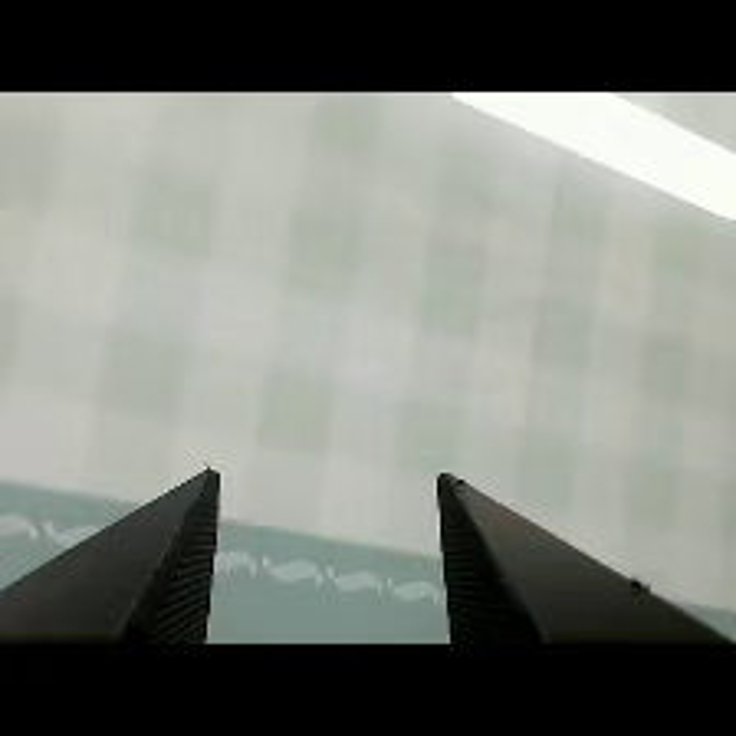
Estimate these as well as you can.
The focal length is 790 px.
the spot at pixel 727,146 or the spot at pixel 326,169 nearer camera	the spot at pixel 326,169
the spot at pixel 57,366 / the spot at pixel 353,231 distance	16.6 cm
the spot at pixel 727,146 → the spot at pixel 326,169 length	29.3 cm
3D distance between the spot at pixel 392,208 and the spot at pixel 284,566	20.0 cm
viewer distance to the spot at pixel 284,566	39.2 cm
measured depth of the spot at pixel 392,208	43.4 cm
